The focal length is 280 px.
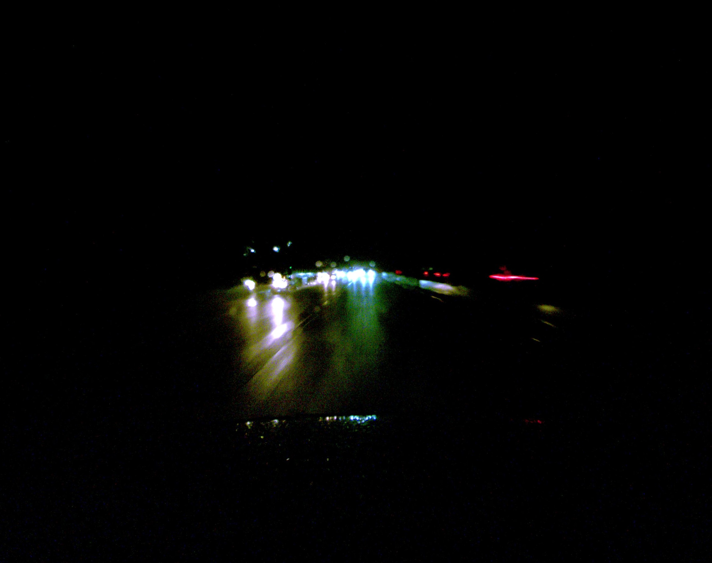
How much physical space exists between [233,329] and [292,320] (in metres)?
1.91

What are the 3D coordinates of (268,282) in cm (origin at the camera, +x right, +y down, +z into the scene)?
(-647, 10, 2082)

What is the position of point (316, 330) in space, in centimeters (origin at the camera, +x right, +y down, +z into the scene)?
(-109, 137, 787)

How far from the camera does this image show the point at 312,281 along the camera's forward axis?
3264 cm

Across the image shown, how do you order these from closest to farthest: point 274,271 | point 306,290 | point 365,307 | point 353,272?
point 365,307
point 274,271
point 306,290
point 353,272

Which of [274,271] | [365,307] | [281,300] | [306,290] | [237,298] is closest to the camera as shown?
[365,307]

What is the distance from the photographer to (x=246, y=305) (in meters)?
14.6

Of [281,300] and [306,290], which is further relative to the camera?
[306,290]

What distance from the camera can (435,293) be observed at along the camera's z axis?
1393 cm

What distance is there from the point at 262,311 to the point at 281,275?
9223mm

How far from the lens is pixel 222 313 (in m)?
12.4

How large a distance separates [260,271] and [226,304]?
5.53m

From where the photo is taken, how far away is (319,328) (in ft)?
26.8

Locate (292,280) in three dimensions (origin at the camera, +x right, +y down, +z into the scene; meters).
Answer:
(-5.44, -0.11, 23.93)

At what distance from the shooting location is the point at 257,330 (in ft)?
27.4

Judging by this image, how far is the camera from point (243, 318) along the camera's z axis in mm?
10435

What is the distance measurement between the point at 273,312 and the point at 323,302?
3.58 m

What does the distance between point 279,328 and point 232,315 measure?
4101 mm

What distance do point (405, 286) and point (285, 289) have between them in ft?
32.6

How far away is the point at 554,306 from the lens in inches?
235

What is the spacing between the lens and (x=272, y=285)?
2085cm

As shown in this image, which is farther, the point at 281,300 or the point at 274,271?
the point at 274,271
